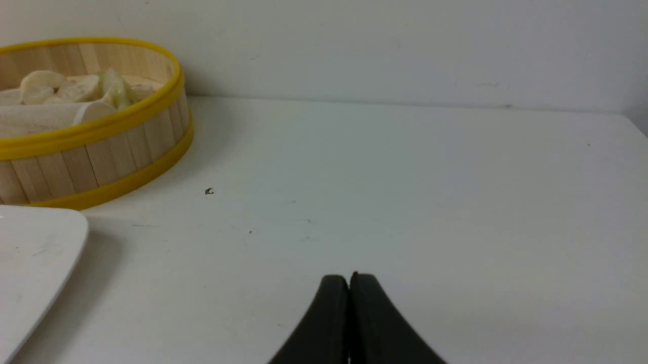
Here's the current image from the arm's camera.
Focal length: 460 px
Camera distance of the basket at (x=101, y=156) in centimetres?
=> 38.7
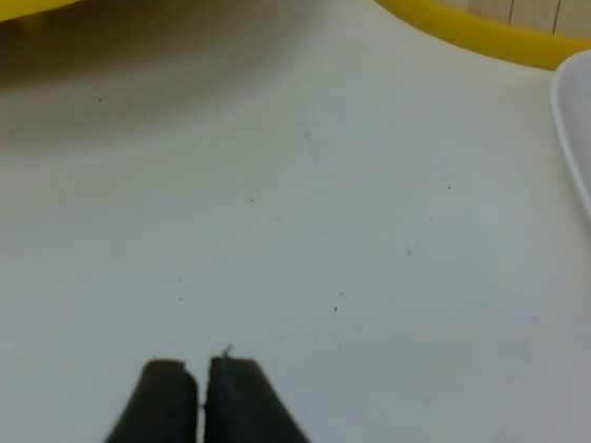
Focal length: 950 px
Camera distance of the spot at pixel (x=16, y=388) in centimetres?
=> 28.2
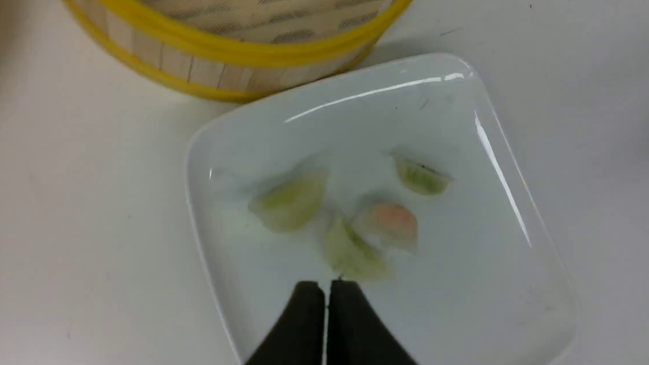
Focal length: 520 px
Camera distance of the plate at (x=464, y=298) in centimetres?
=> 37.2
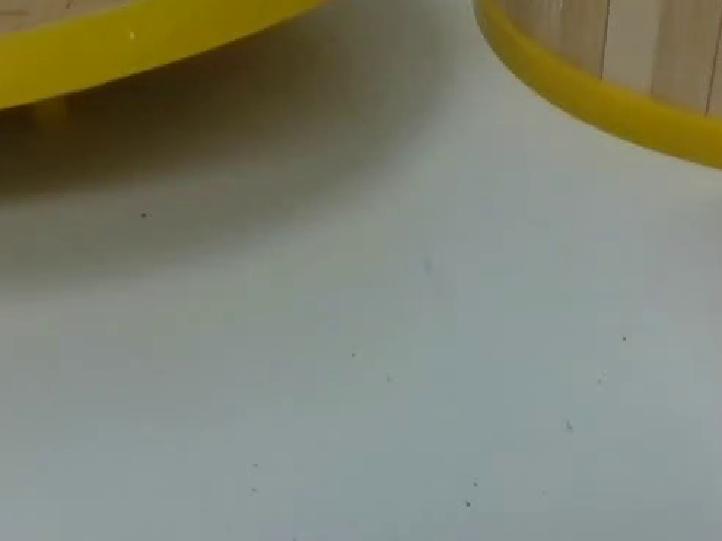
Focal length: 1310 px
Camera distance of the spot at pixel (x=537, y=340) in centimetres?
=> 34.7
